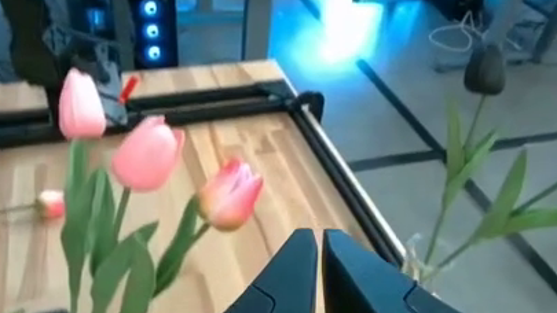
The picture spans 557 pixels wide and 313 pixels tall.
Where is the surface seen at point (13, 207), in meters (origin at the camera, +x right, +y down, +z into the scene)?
(-0.357, 0.070, 0.601)

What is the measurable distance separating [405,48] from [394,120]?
0.863m

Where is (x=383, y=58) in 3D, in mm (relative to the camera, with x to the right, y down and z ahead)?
(665, -622, 2857)

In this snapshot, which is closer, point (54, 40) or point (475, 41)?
point (54, 40)

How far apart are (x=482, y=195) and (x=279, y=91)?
146.4 centimetres

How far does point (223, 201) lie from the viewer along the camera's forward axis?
0.897 ft

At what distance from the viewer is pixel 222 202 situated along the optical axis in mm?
273

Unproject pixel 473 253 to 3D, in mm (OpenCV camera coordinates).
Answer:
(761, 378, 1710)

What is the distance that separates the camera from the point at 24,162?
66.9cm

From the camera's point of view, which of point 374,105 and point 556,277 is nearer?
point 556,277

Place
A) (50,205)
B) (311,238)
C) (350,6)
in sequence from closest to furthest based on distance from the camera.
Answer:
(311,238) → (50,205) → (350,6)

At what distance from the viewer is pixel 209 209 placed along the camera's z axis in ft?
0.905

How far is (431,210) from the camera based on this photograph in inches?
73.10

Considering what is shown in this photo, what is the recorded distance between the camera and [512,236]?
5.871ft

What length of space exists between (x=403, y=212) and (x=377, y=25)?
1815 mm

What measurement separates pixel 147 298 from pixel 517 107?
272.4 cm

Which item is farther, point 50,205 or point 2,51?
point 2,51

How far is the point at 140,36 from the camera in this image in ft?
7.407

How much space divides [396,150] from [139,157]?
2000 mm

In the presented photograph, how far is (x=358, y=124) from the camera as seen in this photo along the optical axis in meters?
2.284

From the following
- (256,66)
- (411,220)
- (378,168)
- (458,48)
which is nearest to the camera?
(256,66)

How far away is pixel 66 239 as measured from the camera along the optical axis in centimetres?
31.6

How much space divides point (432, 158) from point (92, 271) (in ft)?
6.616
